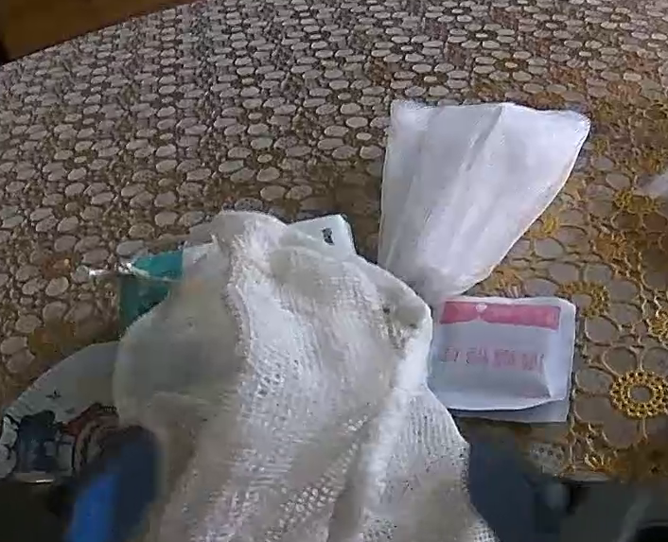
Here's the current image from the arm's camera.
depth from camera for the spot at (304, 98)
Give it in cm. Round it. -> 38 centimeters
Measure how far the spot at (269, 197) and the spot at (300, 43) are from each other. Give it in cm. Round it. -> 17 centimeters
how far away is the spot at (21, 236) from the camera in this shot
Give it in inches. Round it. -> 12 inches
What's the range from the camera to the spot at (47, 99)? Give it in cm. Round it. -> 43 centimeters
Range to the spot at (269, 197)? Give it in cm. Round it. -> 31 centimeters
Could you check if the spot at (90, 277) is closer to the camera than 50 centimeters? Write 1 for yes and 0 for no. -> 1
